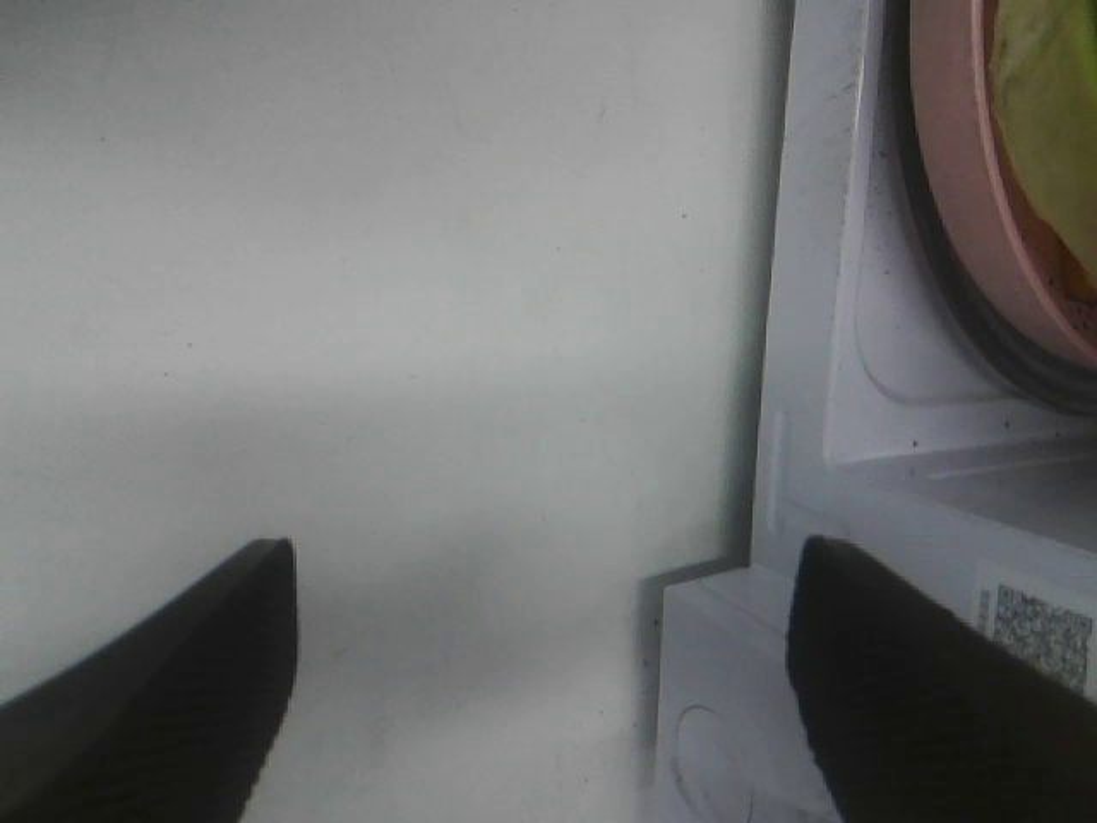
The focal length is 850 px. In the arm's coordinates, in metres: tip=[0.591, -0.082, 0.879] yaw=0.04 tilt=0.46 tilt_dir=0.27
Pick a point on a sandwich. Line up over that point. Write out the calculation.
Sandwich: at (1049, 95)
Going straight down, the gripper lands at: (329, 380)
Offset right in the image ≈ 0.186 m
Offset up in the image ≈ 0.078 m
Image right, in the arm's axes = (cos(yaw), sin(yaw)) = (cos(0.04), sin(0.04)) = (0.999, 0.040)
Image up, in the arm's axes = (-sin(yaw), cos(yaw)) = (-0.040, 0.999)
Move = offset right × image right + offset up × image up = 0.186 × (0.999, 0.040) + 0.078 × (-0.040, 0.999) = (0.183, 0.085) m
New position = tip + move = (0.591, -0.082) + (0.183, 0.085) = (0.774, 0.003) m
Length of the move = √(0.183² + 0.085²) = 0.202 m
Lined up already (within 0.02 m)? 0.202 ≥ 0.02, so no
